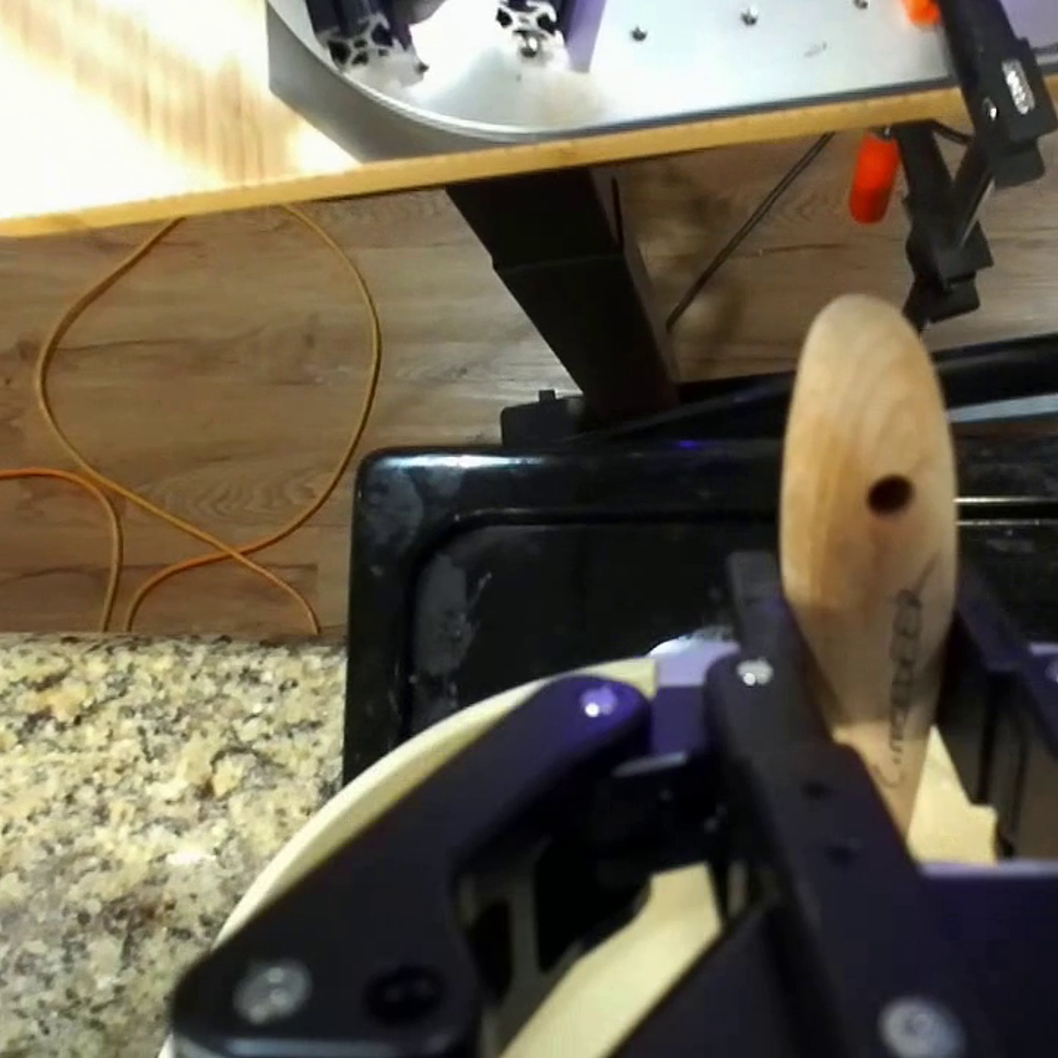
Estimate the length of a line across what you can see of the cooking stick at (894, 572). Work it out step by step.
Real size ≈ 2.3 cm
Edge pixels: (781, 572), (957, 572)
Size in the image = 957 − 781 = 176 px
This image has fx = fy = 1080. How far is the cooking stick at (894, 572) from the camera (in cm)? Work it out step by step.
Depth = focal length × real size ÷ size in the image = 1080 × 2.3 ÷ 176 = 14.1 cm
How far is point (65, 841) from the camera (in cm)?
41.0
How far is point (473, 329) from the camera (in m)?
1.32
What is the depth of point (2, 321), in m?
1.38
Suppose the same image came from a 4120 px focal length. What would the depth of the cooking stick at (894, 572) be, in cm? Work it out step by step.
Depth = focal length × real size ÷ size in the image = 4120 × 2.3 ÷ 176 = 53.8 cm
